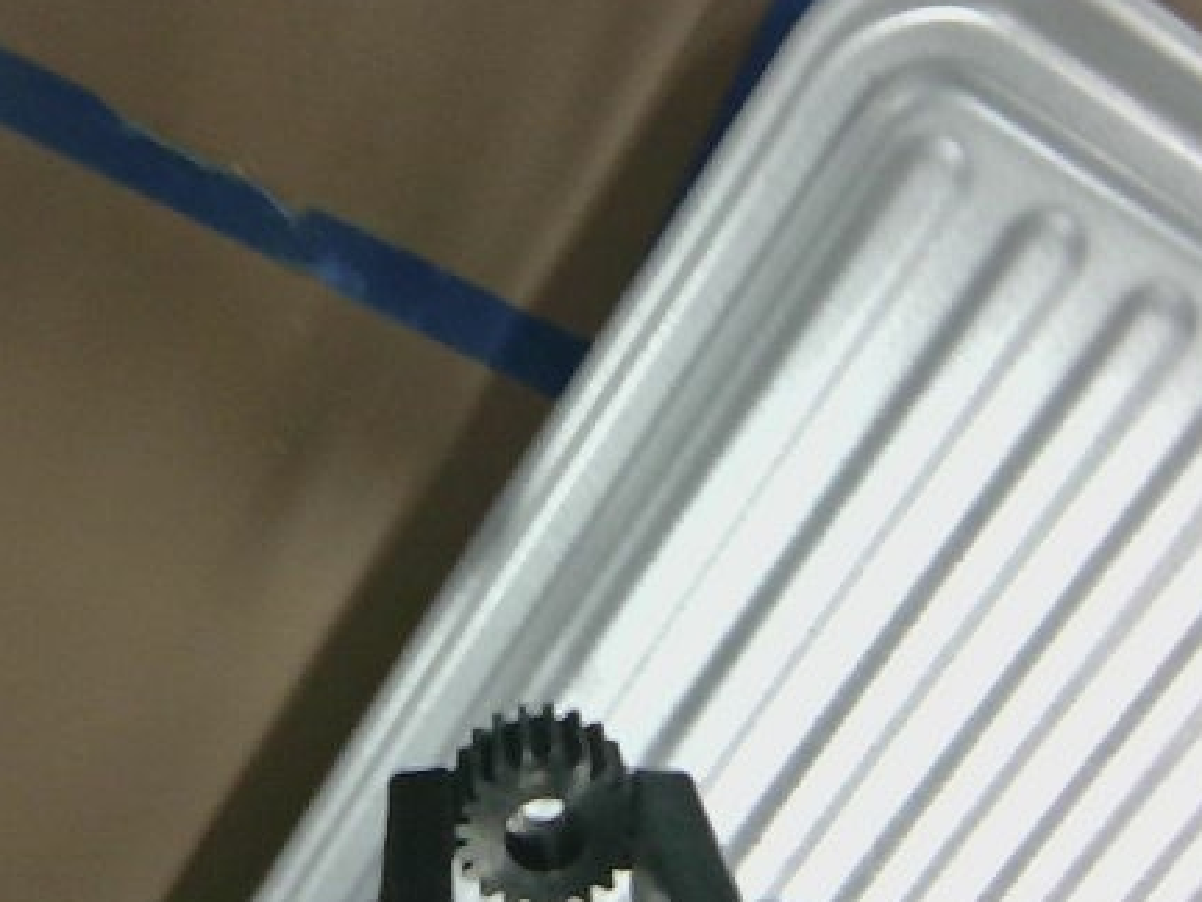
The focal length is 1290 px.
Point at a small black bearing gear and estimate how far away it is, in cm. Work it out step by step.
Location: (541, 778)
Endpoints: (460, 814), (626, 803)
Size in the image = sqrt((626 - 460)^2 + (814 - 803)^2) = 166 px
Actual size ≈ 1.9 cm
Distance = focal length * actual size / size in the image = 1290 * 1.9 / 166 = 14.8 cm
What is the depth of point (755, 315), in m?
0.187
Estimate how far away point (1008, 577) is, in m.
0.195
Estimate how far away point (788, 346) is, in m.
0.188
